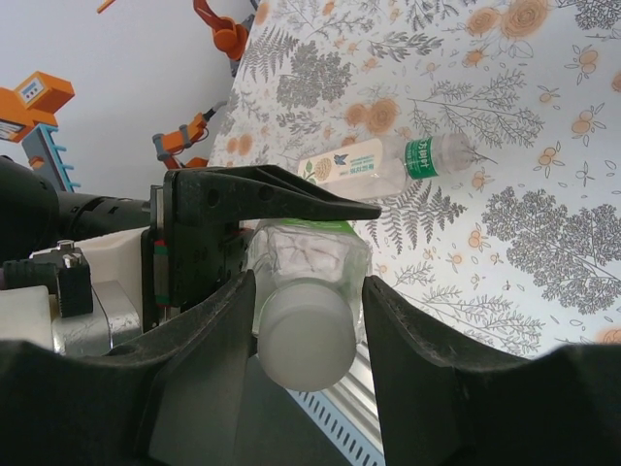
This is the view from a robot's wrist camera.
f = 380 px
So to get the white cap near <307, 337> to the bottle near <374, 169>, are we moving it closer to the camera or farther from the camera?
farther
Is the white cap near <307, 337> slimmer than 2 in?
yes
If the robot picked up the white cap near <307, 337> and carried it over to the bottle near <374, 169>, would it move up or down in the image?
up
